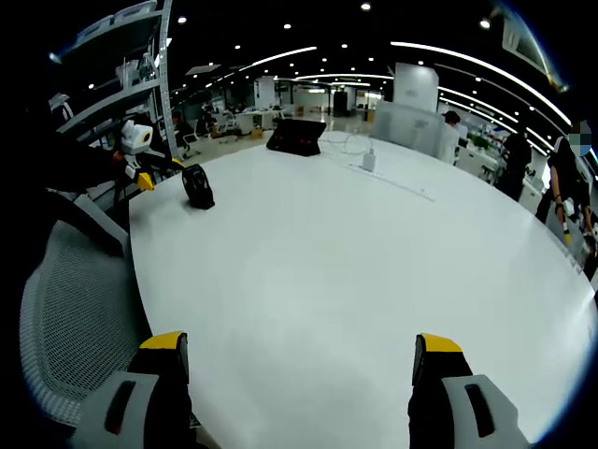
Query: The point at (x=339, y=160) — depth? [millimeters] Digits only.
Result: 599
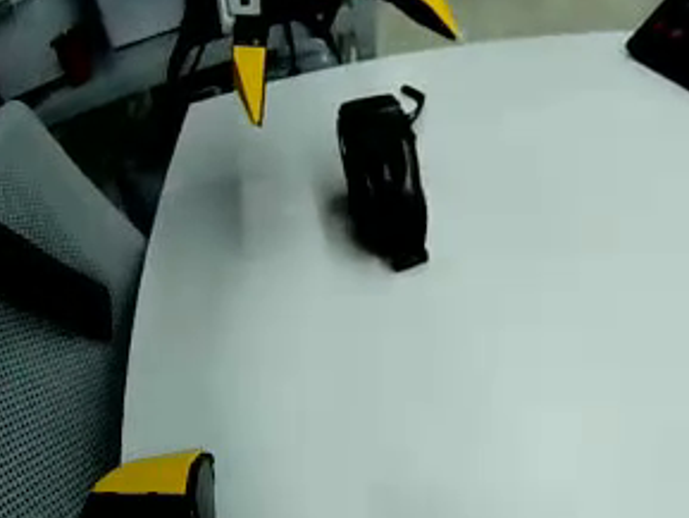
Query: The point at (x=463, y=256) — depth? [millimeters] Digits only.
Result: 314
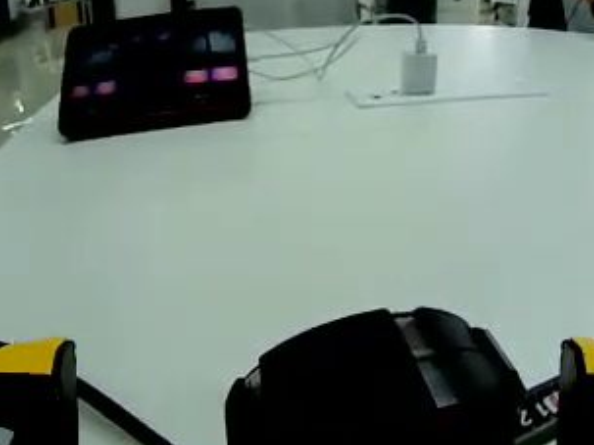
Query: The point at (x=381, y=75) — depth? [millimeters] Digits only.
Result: 585
